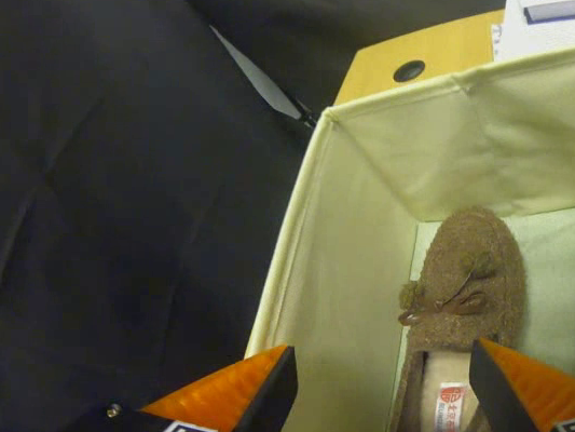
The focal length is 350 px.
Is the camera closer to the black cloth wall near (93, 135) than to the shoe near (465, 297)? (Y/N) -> N
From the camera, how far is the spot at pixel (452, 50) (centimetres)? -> 46.3 cm
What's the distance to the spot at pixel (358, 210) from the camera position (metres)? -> 0.237 m
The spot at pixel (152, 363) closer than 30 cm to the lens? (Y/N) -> N
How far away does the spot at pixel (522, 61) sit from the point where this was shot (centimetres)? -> 13.3 cm
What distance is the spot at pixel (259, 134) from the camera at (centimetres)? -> 84.6 cm
